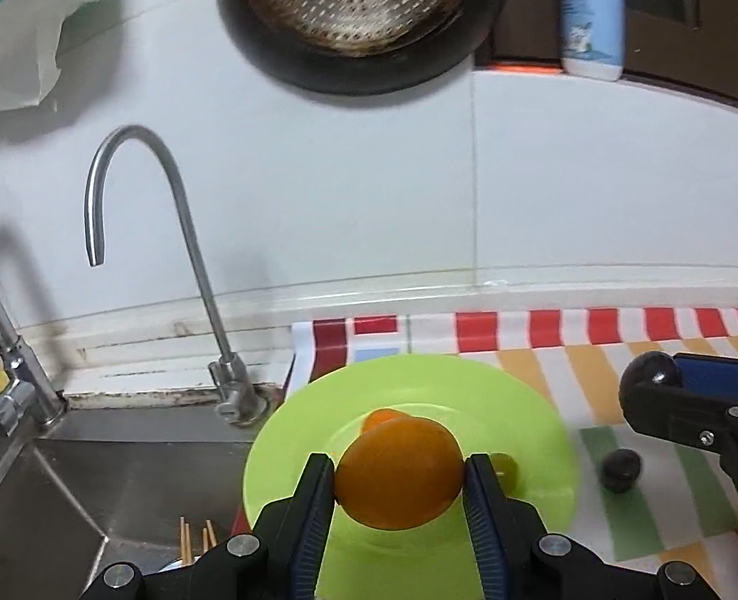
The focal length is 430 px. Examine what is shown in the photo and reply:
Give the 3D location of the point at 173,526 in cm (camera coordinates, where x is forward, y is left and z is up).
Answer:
(26.9, 15.4, -16.7)

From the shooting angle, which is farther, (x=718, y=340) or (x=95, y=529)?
(x=718, y=340)

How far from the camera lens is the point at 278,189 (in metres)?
0.374

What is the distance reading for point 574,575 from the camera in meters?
0.056

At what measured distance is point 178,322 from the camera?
428mm

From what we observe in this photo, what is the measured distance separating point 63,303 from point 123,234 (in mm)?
146

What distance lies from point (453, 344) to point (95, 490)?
370 millimetres

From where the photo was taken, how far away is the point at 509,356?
37.9cm

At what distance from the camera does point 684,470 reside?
23.0 centimetres

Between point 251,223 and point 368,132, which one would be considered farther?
point 251,223

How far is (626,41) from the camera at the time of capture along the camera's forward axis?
1.108 feet

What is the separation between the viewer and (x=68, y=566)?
9.19 inches

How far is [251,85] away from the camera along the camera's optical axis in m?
0.327

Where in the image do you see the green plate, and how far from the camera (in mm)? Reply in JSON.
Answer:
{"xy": [534, 440], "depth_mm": 267}

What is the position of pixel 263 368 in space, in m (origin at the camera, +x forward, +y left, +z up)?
(0.409, 0.104, -0.065)

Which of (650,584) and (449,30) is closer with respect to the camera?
(650,584)

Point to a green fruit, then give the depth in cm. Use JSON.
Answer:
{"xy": [508, 465], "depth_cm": 24.1}

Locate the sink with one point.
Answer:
[19,497]

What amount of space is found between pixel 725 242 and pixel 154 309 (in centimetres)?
65.5

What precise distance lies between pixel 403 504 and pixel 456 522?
6.08 inches
